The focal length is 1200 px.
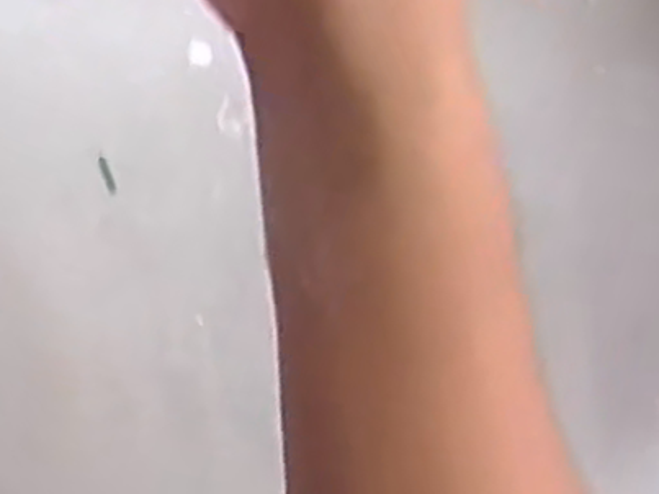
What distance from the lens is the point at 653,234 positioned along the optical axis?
79.9 cm

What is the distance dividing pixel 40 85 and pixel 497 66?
292 millimetres

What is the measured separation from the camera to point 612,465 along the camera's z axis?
79.1 cm

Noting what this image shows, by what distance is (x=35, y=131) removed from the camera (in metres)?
0.741

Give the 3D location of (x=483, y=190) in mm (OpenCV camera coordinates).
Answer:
(36, -13, 284)

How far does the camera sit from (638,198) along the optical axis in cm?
80.0

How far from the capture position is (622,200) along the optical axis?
80.1 centimetres

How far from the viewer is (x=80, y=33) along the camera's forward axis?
72.7 centimetres

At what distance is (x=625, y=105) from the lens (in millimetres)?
798

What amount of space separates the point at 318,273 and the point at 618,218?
540mm

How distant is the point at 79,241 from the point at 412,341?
18.88 inches

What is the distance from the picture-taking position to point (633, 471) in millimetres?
789

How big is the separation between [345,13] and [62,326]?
1.764ft

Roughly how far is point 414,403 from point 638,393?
0.524 m

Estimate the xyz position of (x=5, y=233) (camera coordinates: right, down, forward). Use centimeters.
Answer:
(-20.1, -0.8, 75.3)

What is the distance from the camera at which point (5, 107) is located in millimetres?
740

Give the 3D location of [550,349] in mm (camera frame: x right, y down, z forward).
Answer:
(148, 69, 806)

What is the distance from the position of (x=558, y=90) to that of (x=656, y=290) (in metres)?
0.147
